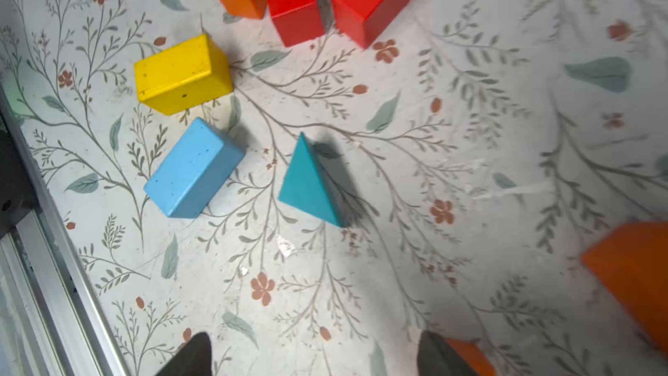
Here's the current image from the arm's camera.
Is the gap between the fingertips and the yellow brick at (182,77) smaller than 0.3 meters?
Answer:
Yes
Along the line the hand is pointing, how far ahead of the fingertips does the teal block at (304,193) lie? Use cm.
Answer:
About 7.6 centimeters
